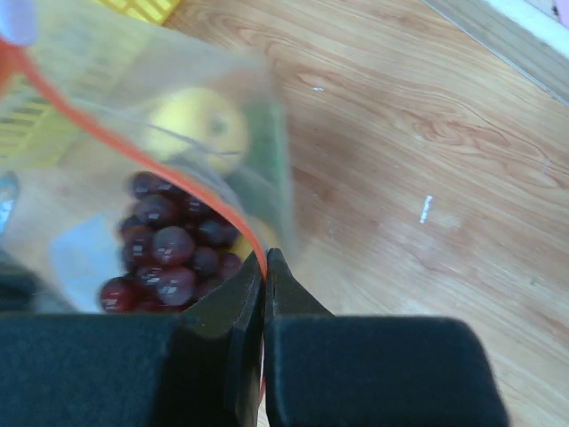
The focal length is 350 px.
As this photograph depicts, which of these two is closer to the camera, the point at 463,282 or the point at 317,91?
the point at 463,282

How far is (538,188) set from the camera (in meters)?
0.297

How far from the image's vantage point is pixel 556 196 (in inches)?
11.56

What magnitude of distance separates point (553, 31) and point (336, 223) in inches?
8.68

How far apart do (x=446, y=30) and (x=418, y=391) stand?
365 mm

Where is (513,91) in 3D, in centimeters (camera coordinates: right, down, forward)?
(20.0, -10.7, 30.1)

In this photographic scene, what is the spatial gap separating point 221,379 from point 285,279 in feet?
0.177

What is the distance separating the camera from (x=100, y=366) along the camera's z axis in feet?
0.099

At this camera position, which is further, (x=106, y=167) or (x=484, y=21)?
(x=106, y=167)

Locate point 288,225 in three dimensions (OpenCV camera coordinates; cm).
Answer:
(0.4, 1.2, 35.1)

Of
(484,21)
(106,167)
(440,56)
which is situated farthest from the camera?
(106,167)

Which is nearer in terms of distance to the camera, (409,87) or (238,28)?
(409,87)

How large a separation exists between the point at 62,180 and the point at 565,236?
0.534 meters

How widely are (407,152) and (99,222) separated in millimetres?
350

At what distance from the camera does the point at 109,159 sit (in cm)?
40.7

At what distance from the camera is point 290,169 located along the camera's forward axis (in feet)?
1.157

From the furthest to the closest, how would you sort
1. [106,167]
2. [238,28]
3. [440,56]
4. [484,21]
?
1. [106,167]
2. [238,28]
3. [440,56]
4. [484,21]

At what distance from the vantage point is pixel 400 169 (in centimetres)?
32.6

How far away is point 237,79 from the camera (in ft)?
1.195

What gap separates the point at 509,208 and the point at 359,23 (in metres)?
0.220

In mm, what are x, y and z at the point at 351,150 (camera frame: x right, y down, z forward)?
(65, -61, 337)

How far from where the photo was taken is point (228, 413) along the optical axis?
62 mm

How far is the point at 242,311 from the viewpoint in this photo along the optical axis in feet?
0.267
